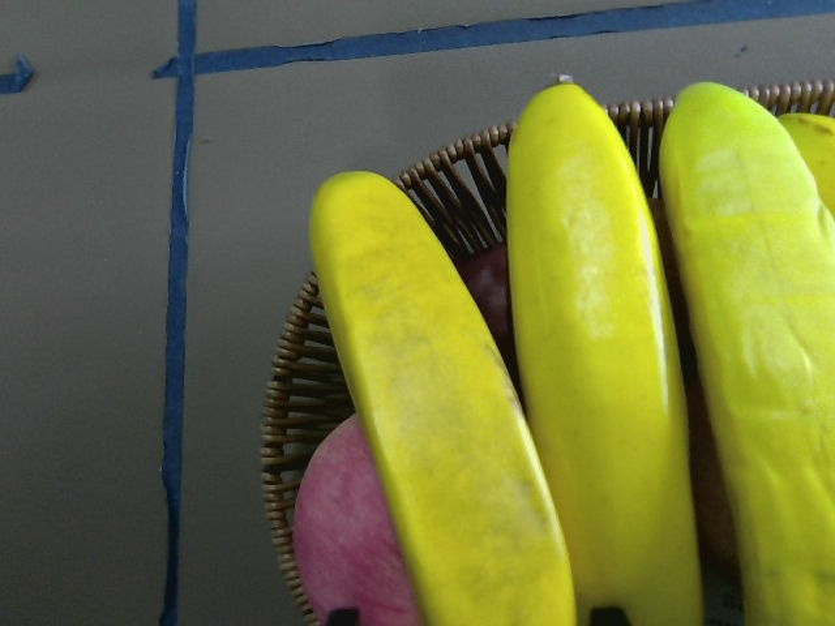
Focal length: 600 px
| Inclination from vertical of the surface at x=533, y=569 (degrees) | 68 |
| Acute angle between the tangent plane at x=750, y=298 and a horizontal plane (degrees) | 22 |
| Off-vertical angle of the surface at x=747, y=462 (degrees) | 47 |
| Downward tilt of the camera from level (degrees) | 78 |
